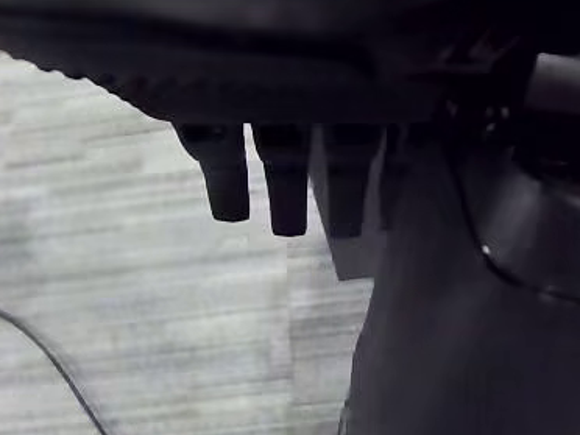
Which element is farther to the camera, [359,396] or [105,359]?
[105,359]

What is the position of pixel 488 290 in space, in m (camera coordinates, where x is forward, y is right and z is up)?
(0.059, 0.026, -0.010)

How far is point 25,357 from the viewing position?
689 mm

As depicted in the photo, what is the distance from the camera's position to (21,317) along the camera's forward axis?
71.9cm

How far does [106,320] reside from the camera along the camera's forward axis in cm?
68.8

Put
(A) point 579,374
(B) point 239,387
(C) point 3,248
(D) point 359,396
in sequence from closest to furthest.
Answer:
(A) point 579,374 → (D) point 359,396 → (B) point 239,387 → (C) point 3,248

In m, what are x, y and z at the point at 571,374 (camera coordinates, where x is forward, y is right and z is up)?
(0.059, 0.039, -0.022)

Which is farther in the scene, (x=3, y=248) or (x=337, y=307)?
(x=3, y=248)

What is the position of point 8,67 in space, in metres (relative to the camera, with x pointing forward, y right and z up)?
(0.964, -0.502, 0.265)

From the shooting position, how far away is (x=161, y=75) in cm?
6.6

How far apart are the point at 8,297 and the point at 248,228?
36.0 cm

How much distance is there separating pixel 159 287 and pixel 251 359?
17.6cm

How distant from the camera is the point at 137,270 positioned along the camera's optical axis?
0.715 metres

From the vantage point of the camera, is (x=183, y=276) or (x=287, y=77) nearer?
(x=287, y=77)

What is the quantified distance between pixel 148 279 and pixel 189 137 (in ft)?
2.061

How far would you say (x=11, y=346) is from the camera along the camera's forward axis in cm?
70.2

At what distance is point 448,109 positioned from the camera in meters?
0.062

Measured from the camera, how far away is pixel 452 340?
6.5 cm

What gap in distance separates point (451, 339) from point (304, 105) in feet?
0.132

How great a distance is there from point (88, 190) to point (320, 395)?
49.2 cm

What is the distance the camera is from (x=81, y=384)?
651 millimetres

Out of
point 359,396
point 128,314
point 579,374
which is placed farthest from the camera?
point 128,314
